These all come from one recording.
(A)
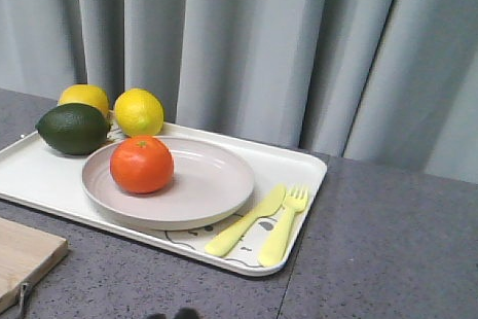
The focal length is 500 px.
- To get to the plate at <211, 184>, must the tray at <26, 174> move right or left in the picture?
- Right.
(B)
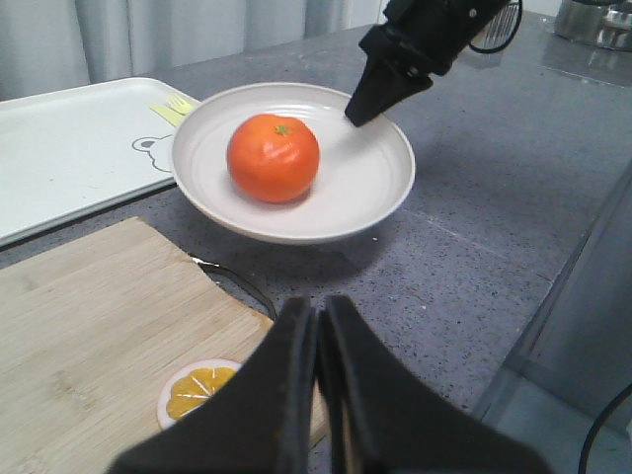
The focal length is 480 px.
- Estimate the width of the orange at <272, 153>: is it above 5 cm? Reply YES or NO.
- YES.
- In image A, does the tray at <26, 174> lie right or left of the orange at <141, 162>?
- Left.
